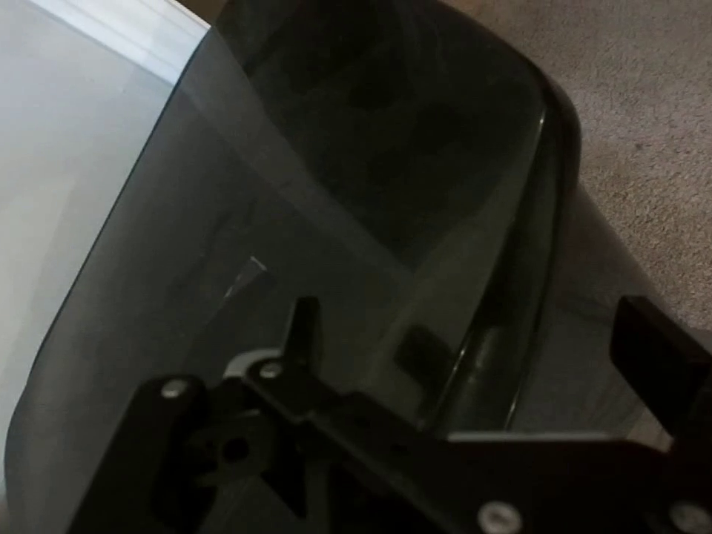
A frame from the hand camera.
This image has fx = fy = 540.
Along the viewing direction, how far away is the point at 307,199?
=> About 22.6cm.
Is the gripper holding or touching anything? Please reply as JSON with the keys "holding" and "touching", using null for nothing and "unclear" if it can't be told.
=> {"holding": null, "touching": "unclear"}
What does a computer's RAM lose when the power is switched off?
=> The data stored in it.
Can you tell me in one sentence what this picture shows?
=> A close-up from a gripper's camera shows a dark, glossy, see-through-looking curved object with rounded edges, with a pale surface on the left and beige carpet at the upper right.
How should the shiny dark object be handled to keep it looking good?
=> Gently, with soft, clean contact to avoid scratches.
